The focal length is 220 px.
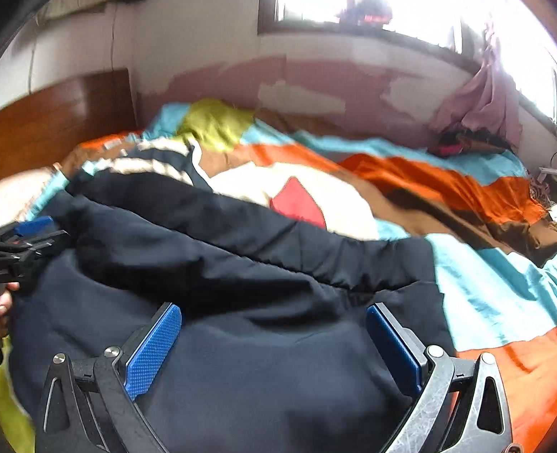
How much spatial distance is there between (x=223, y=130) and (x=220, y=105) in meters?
0.253

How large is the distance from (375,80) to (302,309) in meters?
0.883

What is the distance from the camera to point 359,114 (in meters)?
0.750

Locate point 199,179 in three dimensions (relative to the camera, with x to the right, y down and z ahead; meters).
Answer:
(-0.127, -0.078, 0.336)

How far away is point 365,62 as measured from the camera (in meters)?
0.627

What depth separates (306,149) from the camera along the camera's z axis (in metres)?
0.520

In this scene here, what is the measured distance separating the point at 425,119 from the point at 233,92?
829 millimetres

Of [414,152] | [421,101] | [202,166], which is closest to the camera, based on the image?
[202,166]

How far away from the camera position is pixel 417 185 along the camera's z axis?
40.8 cm

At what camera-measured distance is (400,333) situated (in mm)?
75

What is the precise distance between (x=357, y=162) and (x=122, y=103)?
1.319m

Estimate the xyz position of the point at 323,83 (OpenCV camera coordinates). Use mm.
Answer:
(179, -574, 735)

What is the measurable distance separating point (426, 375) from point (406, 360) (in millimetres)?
12

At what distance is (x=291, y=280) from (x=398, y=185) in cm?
36.9

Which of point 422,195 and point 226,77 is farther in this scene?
point 226,77

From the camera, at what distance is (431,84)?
56.3 centimetres

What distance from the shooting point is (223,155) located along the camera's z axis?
0.429m

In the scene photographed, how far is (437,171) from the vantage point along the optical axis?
1.393ft

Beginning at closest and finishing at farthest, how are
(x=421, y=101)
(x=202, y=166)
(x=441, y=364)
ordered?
(x=441, y=364) → (x=202, y=166) → (x=421, y=101)

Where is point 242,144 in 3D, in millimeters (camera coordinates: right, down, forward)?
(-94, -219, 553)

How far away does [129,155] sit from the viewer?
392mm

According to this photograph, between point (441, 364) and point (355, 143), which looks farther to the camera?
point (355, 143)

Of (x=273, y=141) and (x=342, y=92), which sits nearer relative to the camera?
(x=273, y=141)
